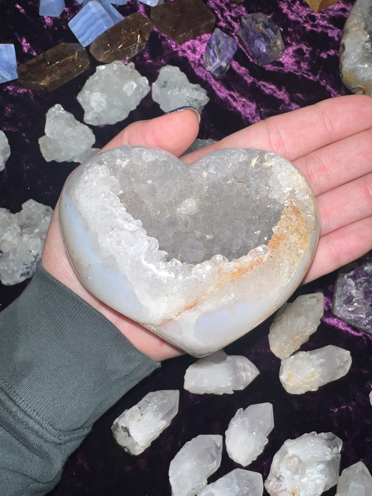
The white quartz point at pixel (220, 374) sits 36.5 cm from the camera.
Checking the agate geode heart against the spot at (273, 346), the farther from the camera turns out to be the spot at (273, 346).
The depth at the spot at (171, 419) is 36.6 cm.
The spot at (178, 396) has a depth from the camera of 36.8 cm.
From the lens, the spot at (270, 385) is about 37.3 cm away.
The distance of the white quartz point at pixel (220, 374) from the agate geode heart at pixel (190, 239) is about 9.1 cm.
Straight-line distance, the spot at (270, 385) to the spot at (273, 346): 2.0 cm.
